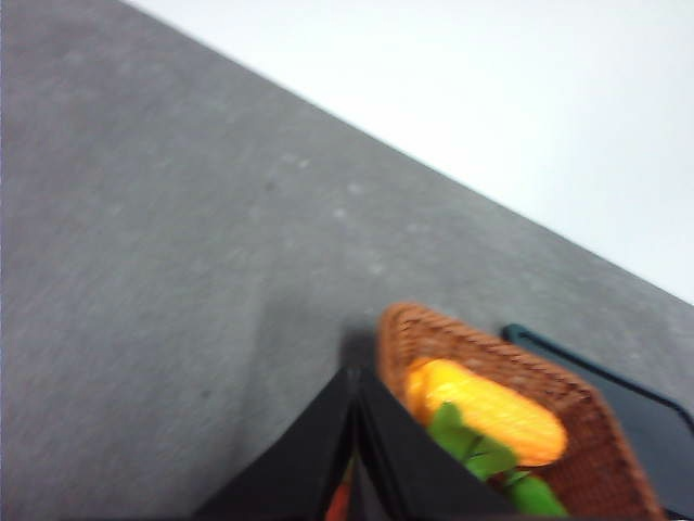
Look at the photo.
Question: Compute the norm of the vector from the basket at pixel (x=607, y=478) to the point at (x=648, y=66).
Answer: About 60.9cm

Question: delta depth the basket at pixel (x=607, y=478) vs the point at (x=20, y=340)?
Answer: About 8.4cm

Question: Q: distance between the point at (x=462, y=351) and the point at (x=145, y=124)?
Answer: About 34.6cm

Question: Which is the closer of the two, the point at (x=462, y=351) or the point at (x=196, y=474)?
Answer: The point at (x=196, y=474)

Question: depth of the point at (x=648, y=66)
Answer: About 70.0cm

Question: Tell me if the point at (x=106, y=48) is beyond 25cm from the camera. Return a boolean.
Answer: True

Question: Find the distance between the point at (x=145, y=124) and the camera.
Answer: About 45.6cm

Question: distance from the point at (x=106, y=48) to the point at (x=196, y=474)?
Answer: About 47.4cm

